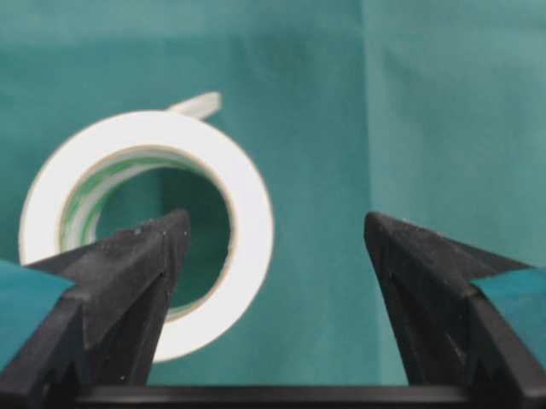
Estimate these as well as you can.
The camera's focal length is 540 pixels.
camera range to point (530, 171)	31.0 centimeters.
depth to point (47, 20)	31.5 centimeters.
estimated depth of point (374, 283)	29.7 centimeters.
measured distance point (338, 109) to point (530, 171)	11.6 centimeters.
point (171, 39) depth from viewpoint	31.4 centimeters.
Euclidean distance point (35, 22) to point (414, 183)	23.8 centimeters.
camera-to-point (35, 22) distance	31.5 centimeters.
